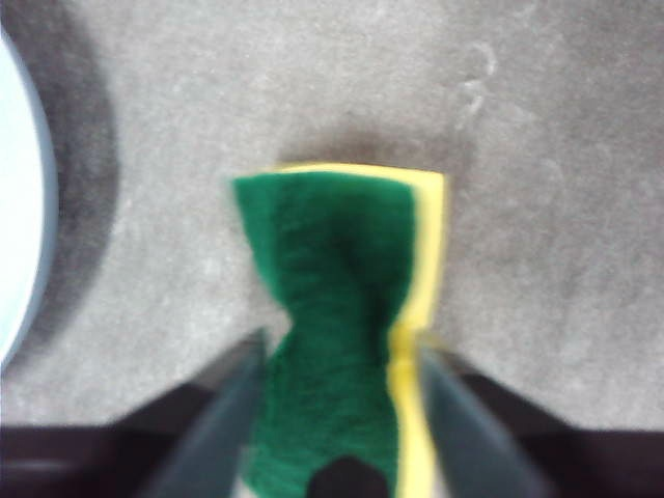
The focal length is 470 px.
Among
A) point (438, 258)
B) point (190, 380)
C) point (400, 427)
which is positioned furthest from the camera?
point (438, 258)

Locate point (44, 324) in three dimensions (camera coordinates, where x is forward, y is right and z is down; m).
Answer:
(0.184, -0.116, 0.030)

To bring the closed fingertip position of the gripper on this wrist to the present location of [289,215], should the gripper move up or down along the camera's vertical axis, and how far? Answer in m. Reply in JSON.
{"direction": "up", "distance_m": 0.036}

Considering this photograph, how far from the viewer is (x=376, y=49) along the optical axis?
0.527ft

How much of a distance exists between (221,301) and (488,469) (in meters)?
0.115

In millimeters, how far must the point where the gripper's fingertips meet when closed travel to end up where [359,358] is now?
13

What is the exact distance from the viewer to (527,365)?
0.536ft

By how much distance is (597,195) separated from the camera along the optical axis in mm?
156

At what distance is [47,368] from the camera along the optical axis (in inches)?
7.29

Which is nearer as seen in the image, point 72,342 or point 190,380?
point 190,380

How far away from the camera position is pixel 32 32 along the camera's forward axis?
17.5 centimetres

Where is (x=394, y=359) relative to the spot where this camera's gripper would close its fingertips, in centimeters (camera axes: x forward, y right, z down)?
(1.1, 1.7, 0.9)

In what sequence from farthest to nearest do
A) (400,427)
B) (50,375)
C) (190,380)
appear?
1. (50,375)
2. (400,427)
3. (190,380)

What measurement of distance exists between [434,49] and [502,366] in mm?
112

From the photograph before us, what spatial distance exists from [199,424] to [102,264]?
0.387 feet

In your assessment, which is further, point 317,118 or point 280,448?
point 317,118

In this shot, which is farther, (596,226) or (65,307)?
(65,307)

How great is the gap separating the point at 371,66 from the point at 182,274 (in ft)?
0.334

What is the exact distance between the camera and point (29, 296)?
0.156m

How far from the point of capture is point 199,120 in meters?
0.170

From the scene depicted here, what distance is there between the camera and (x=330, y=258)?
145mm

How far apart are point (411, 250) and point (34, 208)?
0.418 ft

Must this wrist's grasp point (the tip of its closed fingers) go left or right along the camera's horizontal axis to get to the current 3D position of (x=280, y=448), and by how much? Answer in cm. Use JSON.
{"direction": "left", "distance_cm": 1.8}

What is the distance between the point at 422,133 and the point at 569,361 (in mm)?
93

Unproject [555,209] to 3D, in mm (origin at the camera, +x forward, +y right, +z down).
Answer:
(158, 73, -13)

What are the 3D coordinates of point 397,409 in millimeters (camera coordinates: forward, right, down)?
(140, 17, 48)

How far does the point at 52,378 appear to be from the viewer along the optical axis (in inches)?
7.29
